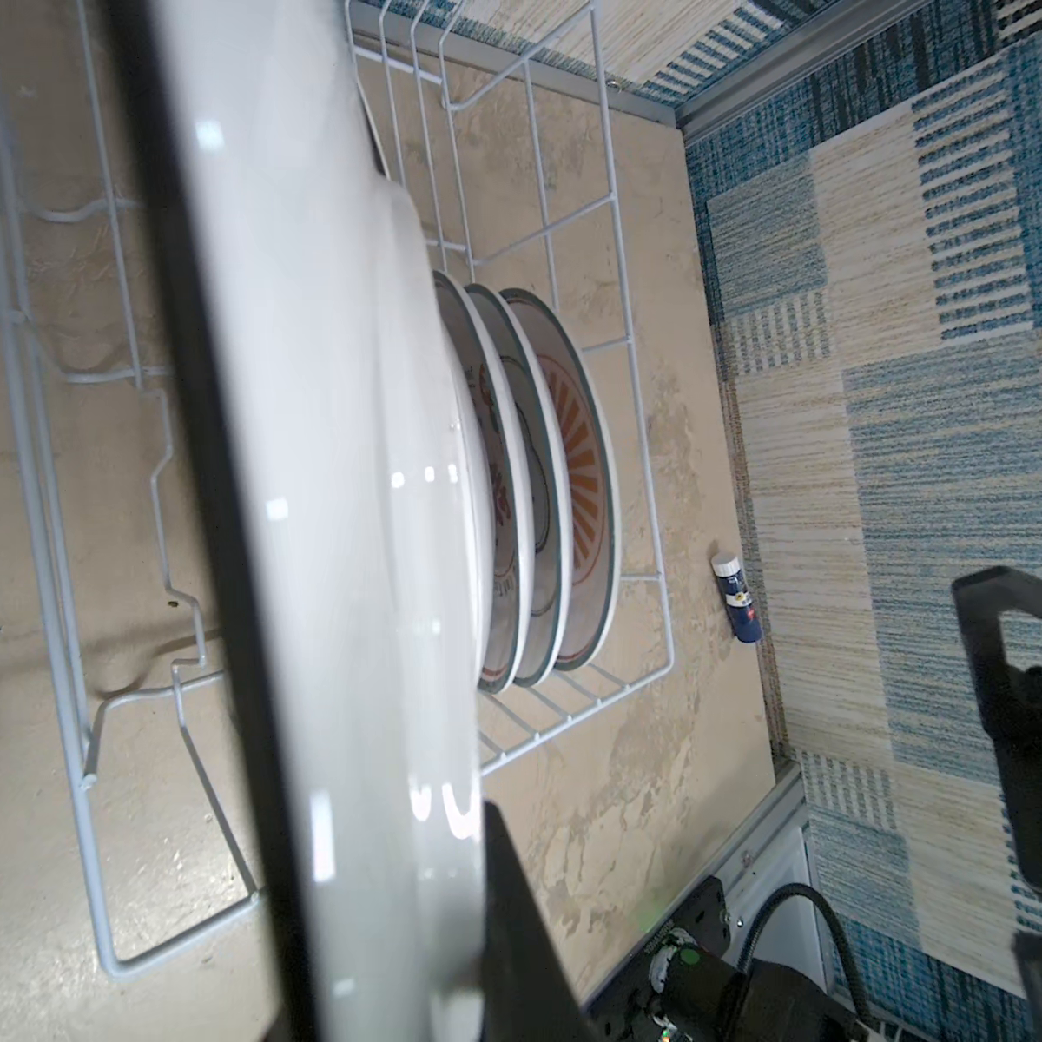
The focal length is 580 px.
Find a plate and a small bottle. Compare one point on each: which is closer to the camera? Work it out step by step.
Plate: at (593, 486), depth ≈ 23.7 cm
Small bottle: at (726, 566), depth ≈ 61.3 cm
Compare the depths: 23.7 < 61.3
Closer: plate
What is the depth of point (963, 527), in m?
0.553
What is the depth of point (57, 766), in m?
0.278
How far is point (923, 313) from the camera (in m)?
0.549
